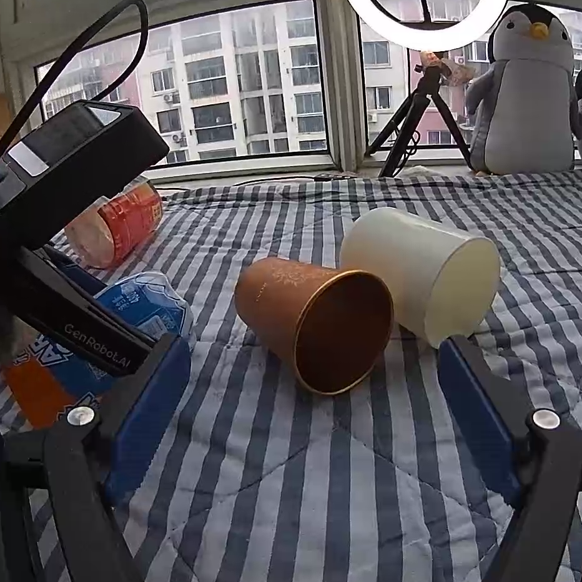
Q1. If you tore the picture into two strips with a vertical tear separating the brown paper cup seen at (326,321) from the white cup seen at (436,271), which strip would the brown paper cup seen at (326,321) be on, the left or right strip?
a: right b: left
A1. b

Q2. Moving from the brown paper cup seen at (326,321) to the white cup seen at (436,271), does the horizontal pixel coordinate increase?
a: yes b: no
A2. a

